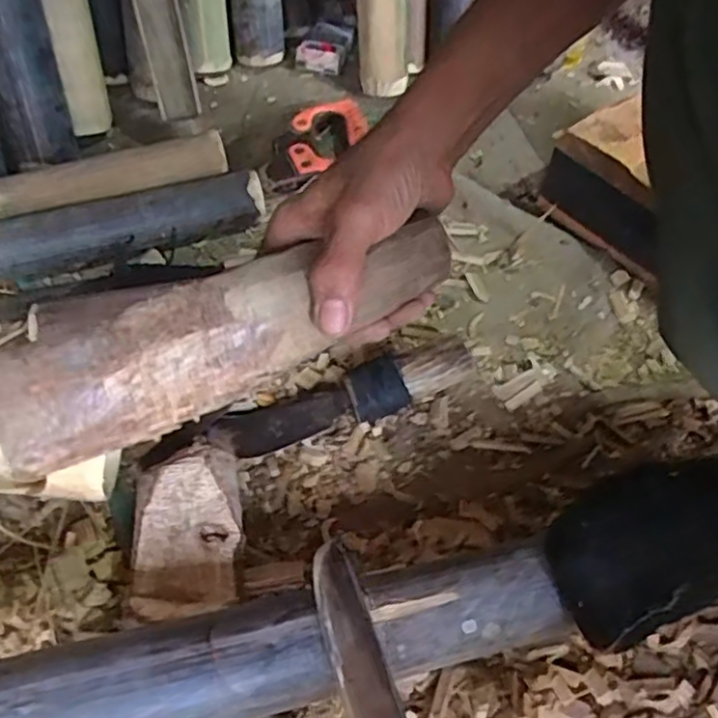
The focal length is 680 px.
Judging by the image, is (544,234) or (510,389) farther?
(544,234)

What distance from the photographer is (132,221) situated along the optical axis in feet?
2.16

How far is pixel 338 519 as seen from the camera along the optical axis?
21.02 inches

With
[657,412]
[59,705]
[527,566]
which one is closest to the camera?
[59,705]

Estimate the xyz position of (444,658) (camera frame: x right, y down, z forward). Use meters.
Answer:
(0.051, 0.180, 0.414)

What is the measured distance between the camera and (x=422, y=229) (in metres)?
0.38

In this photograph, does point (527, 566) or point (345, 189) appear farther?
point (527, 566)

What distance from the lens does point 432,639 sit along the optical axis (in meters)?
0.41

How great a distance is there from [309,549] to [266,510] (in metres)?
0.05

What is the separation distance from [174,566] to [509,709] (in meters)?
0.24

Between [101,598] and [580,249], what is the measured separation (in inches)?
21.34

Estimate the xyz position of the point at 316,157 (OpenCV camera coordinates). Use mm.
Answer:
(-47, -222, 747)

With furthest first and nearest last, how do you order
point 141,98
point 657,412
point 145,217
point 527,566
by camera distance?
1. point 141,98
2. point 145,217
3. point 657,412
4. point 527,566

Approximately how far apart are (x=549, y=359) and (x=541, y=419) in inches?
2.63

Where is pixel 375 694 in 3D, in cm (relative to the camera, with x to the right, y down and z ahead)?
(0.9, 17.5, 36.0)

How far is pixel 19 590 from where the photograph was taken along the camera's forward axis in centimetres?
48.9

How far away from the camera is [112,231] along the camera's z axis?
0.65 metres

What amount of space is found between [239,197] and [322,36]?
0.35 meters

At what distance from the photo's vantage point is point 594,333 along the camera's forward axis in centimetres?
65.6

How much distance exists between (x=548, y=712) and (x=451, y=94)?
1.297 ft

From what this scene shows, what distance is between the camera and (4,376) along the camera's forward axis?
318 millimetres

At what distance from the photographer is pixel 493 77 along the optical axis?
378mm

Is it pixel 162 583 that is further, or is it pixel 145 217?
pixel 145 217
